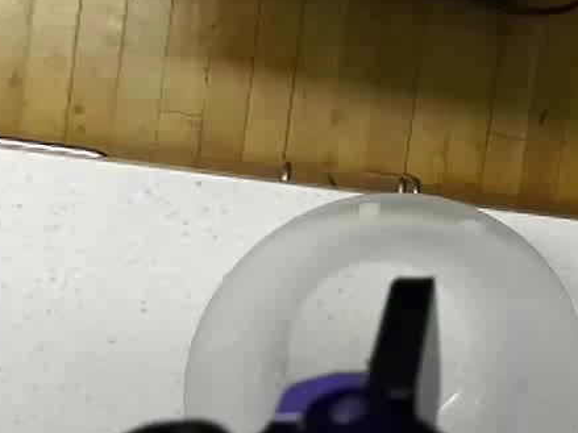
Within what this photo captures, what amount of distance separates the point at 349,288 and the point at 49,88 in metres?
0.989

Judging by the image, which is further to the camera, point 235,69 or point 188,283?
point 235,69

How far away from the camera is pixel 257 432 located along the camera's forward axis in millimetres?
549

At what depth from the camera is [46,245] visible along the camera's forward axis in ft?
1.823

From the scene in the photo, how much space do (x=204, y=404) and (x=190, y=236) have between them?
0.092 m

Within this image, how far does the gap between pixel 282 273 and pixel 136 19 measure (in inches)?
38.73

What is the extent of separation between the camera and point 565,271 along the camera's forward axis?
0.565m

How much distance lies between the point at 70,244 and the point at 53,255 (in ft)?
0.035

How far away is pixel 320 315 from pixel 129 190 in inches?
4.84

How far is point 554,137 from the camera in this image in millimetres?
1424

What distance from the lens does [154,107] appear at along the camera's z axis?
4.771 feet

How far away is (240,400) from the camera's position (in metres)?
0.546

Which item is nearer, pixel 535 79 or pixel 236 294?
pixel 236 294

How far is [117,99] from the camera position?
1.454 metres

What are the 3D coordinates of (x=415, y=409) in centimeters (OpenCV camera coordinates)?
(1.6, 2.5, 12.3)

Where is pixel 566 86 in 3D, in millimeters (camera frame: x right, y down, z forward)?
(415, -199, 1414)

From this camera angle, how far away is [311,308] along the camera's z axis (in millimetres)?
558

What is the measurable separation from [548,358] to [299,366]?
14.4cm

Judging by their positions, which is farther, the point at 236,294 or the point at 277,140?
the point at 277,140

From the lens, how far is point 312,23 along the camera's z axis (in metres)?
1.430

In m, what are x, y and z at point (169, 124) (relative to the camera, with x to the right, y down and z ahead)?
(-0.163, -0.132, 1.457)
